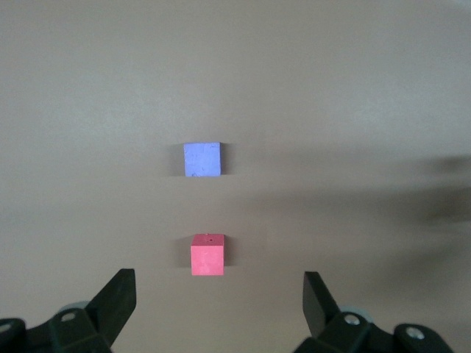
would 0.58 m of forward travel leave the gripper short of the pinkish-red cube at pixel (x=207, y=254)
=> Nope
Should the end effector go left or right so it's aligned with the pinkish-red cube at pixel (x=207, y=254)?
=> Left
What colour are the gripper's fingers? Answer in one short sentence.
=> The gripper's fingers are black.
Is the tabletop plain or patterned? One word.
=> Plain
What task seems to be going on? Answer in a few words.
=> Picking up or stacking cubes
